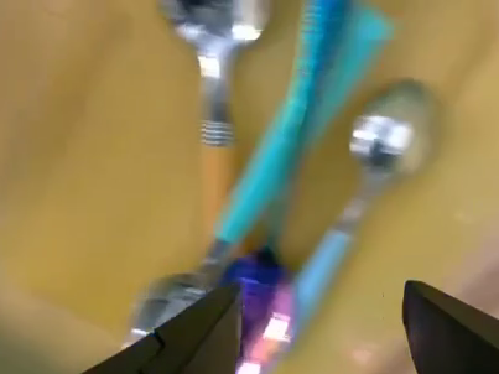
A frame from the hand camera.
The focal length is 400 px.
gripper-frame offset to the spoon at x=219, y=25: 36mm to the left; 76mm up; 72mm forward
